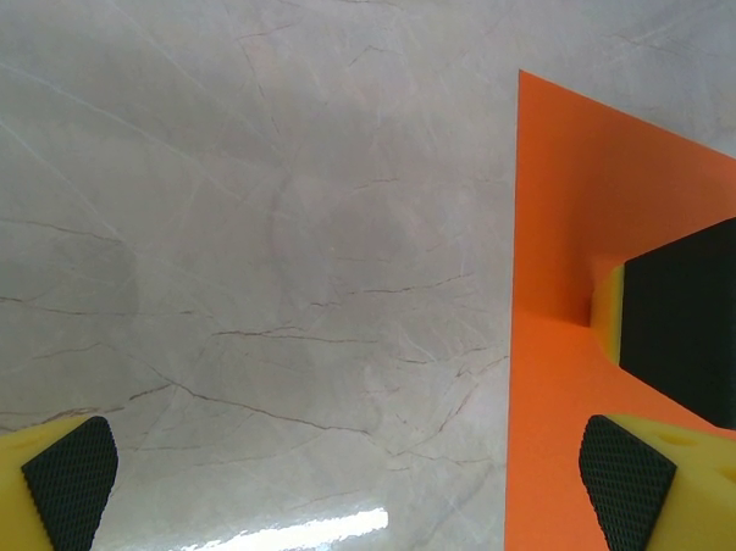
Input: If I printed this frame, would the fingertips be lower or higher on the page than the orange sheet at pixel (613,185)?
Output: lower
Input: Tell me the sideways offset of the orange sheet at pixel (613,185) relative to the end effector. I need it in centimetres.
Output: right: 11.8
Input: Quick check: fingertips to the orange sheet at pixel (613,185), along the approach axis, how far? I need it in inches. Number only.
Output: 5.3
